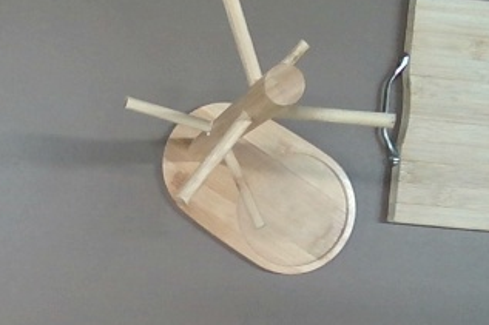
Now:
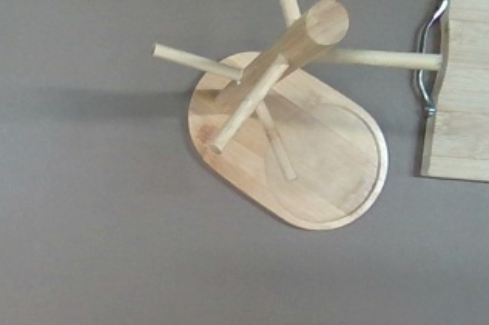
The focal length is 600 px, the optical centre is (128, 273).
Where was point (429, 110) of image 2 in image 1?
[394, 159]
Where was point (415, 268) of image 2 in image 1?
[384, 311]
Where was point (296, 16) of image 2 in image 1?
[257, 76]
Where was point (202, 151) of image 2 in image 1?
[176, 197]
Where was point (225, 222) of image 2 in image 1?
[199, 266]
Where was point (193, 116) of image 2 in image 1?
[167, 163]
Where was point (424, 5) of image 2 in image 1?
[387, 61]
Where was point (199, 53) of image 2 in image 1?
[170, 105]
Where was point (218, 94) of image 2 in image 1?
[191, 143]
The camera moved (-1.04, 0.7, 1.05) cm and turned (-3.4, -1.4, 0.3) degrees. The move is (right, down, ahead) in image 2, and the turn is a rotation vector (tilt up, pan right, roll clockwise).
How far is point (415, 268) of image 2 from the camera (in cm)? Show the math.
Same point in image 1: (384, 311)
Lens distortion: small
With the camera's turn undone = (384, 311) rotated by (3.4, 1.4, -0.3) degrees = (401, 274)
Shift in x = 401 − 415 = -14 px
Pixels from centre = 401 − 128 = 273 px
Depth = (focal length × move right − pixels from centre × move ahead) ÷ shift = (600 × (-1.04) − 273 × 1.05) ÷ (-14) = (-624 − 286.65) ÷ (-14) = -910.65 ÷ (-14) = 65.0 cm
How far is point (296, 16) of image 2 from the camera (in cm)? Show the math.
Same point in image 1: (257, 76)
Lens distortion: small
With the camera's turn undone = (257, 76) rotated by (3.4, 1.4, -0.3) degrees = (274, 34)
Shift in x = 274 − 296 = -22 px
Pixels from centre = 274 − 128 = 146 px
Depth = (focal length × move right − pixels from centre × move ahead) ÷ shift = (600 × (-1.04) − 146 × 1.05) ÷ (-22) = (-624 − 153.3) ÷ (-22) = -777.3 ÷ (-22) = 35.3 cm
